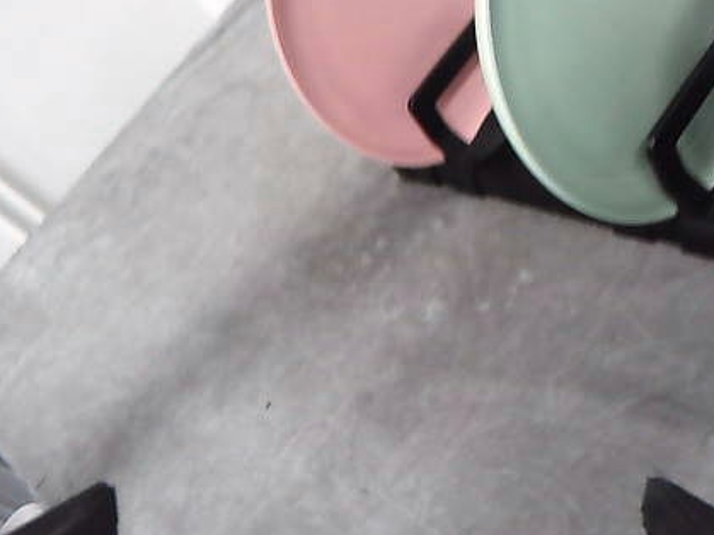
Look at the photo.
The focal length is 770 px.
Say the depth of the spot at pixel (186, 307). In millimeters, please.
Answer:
626 millimeters
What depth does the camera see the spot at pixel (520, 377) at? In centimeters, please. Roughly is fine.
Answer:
41 centimeters
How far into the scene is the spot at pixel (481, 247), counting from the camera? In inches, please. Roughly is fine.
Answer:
19 inches
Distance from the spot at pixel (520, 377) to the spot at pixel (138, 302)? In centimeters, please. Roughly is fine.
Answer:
38 centimeters
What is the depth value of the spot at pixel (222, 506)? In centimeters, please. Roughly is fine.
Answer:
48 centimeters
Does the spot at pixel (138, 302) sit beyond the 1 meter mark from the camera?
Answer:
no
